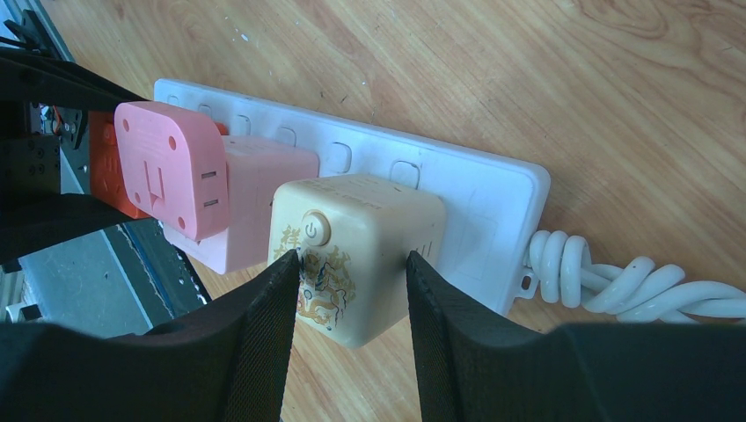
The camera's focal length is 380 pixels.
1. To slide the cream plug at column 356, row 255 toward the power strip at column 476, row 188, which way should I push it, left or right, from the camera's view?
right
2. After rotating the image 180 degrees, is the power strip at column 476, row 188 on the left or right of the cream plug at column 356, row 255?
left
